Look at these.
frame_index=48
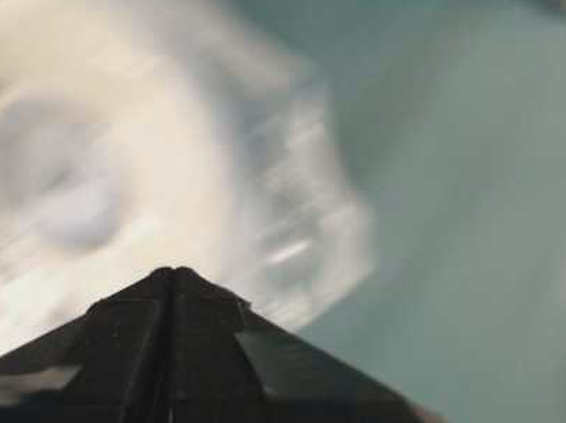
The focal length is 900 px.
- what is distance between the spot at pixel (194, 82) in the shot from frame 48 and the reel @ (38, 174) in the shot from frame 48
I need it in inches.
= 3.5
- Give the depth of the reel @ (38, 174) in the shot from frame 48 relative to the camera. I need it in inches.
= 11.4
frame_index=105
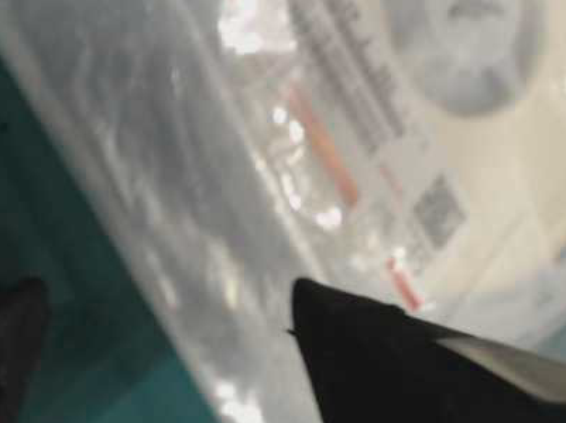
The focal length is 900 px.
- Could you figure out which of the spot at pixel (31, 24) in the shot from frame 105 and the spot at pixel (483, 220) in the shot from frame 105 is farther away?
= spot at pixel (483, 220) in the shot from frame 105
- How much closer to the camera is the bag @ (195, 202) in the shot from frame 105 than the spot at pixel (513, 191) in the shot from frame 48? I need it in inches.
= 14.7
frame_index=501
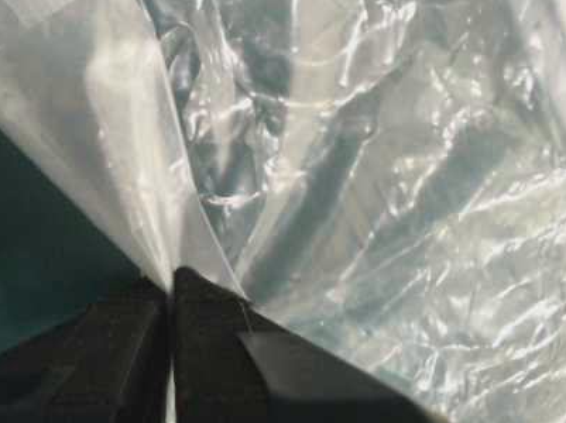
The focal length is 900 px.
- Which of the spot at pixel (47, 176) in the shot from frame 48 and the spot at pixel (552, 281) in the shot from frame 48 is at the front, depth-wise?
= spot at pixel (47, 176) in the shot from frame 48
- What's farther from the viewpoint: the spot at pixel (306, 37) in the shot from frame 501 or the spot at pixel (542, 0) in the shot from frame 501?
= spot at pixel (542, 0) in the shot from frame 501
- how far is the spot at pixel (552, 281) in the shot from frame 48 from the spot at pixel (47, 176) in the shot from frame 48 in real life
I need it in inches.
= 14.6
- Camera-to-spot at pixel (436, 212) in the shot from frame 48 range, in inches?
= 18.9
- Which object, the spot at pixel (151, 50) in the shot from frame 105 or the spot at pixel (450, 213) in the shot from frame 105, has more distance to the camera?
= spot at pixel (450, 213) in the shot from frame 105
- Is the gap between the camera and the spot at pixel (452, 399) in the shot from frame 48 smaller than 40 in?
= Yep.
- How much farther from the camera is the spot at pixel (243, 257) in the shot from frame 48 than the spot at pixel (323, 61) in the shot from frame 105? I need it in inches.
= 6.3
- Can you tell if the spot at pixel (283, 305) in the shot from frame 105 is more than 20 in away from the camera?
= Nope.
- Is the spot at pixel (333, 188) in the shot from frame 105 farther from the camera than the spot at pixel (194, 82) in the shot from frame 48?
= Nope.
